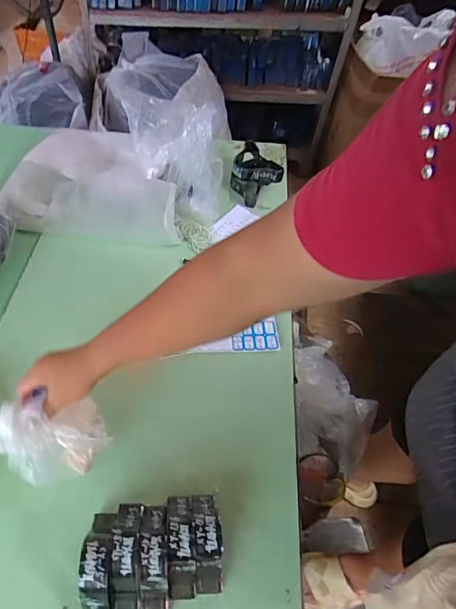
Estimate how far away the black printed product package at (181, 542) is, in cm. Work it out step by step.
Endpoints: (179, 496), (182, 600)
True size ≈ 12.8 cm
Size in pixels = sqrt((182 - 179)^2 + (600 - 496)^2) = 104 px
Focal length ≈ 420 px
Distance = focal length * true size / size in pixels = 420 * 12.8 / 104 = 51.7 cm
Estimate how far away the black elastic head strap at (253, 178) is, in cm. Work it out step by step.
Endpoints: (280, 164), (245, 206)
True size ≈ 12.7 cm
Size in pixels = sqrt((280 - 245)^2 + (206 - 164)^2) = 55 px
Distance = focal length * true size / size in pixels = 420 * 12.7 / 55 = 97.0 cm
